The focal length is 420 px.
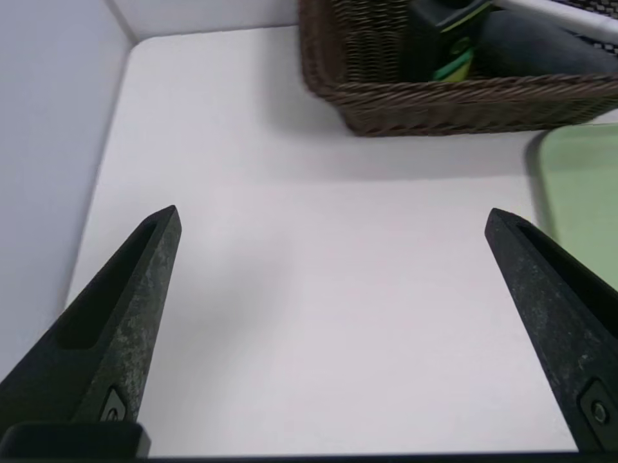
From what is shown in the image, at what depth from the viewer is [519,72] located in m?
0.37

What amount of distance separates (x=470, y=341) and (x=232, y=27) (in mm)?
429

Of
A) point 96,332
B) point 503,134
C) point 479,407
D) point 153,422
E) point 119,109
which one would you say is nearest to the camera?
point 96,332

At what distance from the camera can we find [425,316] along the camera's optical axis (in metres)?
0.34

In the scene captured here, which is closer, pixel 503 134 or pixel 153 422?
pixel 153 422

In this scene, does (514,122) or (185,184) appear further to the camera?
(185,184)

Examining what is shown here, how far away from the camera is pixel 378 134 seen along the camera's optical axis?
402 mm

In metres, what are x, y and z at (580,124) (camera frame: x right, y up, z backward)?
(0.249, 0.098, -0.379)

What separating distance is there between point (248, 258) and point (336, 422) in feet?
0.51

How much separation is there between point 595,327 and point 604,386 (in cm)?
1.1

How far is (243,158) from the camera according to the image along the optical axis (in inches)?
16.51

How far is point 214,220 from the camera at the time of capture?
39.4 centimetres

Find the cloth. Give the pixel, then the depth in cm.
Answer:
(535, 51), 35.7 cm

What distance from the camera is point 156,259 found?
101mm

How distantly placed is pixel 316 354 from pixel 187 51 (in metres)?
0.38

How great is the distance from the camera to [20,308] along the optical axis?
0.33m

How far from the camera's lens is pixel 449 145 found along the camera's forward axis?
398 millimetres

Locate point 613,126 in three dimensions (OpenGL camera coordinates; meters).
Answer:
(0.273, 0.094, -0.372)
